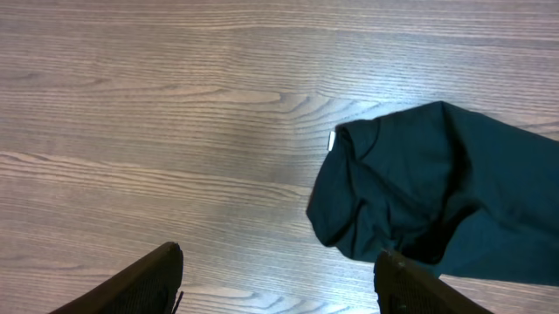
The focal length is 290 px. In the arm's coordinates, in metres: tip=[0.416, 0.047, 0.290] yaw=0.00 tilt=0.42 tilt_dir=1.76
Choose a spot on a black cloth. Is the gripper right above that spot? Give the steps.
Black cloth: at (435, 190)
Going straight down, the gripper lands at: (298, 173)
Offset right in the picture ≈ 0.172 m
Offset up in the picture ≈ -0.017 m
Picture right, in the arm's axes = (cos(yaw), sin(yaw)) = (cos(0.00), sin(0.00)) = (1.000, 0.000)
Picture up, in the arm's axes = (-sin(yaw), cos(yaw)) = (0.000, 1.000)
Move = offset right × picture right + offset up × picture up = 0.172 × (1.000, 0.000) + (-0.017) × (0.000, 1.000) = (0.172, -0.017) m
New position = tip + move = (0.416, 0.047) + (0.172, -0.017) = (0.588, 0.030) m
Distance to move = √(0.172² + (-0.017)²) = 0.173 m
Lined up (within 0.02 m)? 0.173 ≥ 0.02, so no
